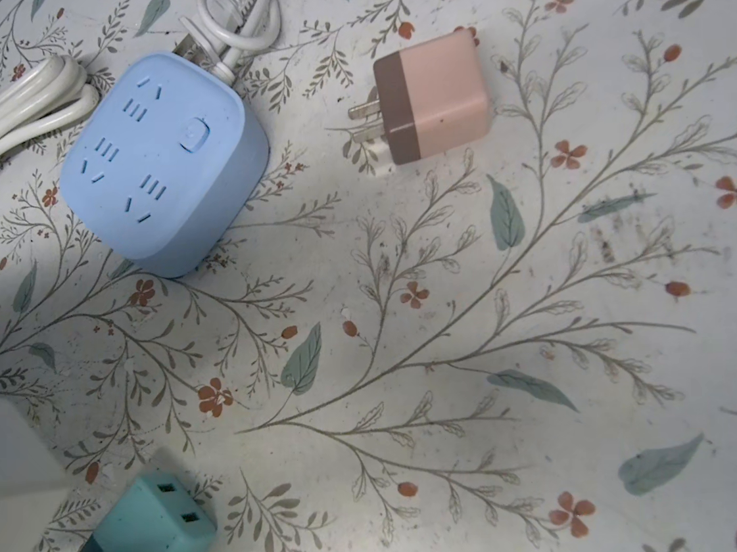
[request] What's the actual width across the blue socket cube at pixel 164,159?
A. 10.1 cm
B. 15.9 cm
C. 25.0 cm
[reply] A. 10.1 cm
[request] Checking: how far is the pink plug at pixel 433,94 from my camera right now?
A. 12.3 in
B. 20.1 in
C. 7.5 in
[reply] C. 7.5 in
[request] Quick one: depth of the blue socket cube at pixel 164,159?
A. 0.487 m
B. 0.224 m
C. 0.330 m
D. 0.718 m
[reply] B. 0.224 m
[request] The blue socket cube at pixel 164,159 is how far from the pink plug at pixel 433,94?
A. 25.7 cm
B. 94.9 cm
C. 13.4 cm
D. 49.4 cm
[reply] C. 13.4 cm
